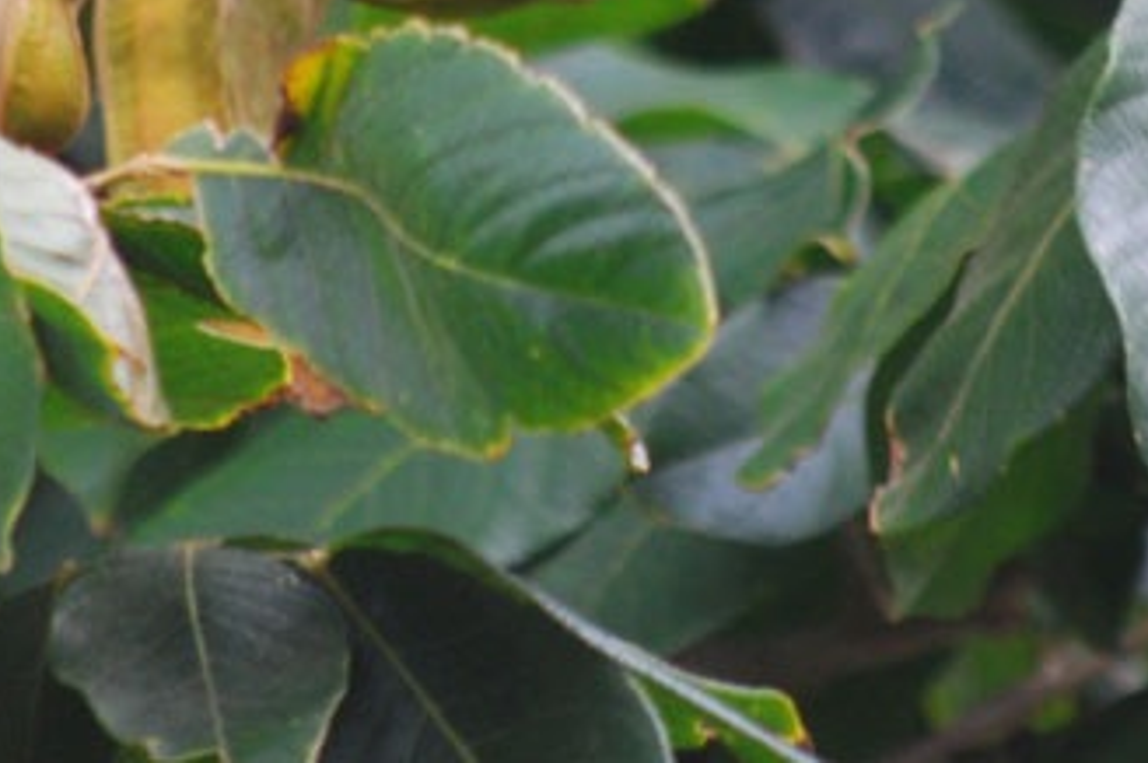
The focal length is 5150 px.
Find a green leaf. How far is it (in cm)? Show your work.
Location: (456, 243)
Endpoints: (222, 148), (701, 344)
Apparent size = √((701 - 222)² + (344 - 148)²) = 518 px
True size ≈ 6.8 cm
Depth = focal length × true size / apparent size = 5150 × 6.8 / 518 = 67.6 cm
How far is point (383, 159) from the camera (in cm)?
68.3
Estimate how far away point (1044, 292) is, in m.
0.75
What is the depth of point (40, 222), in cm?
66.6
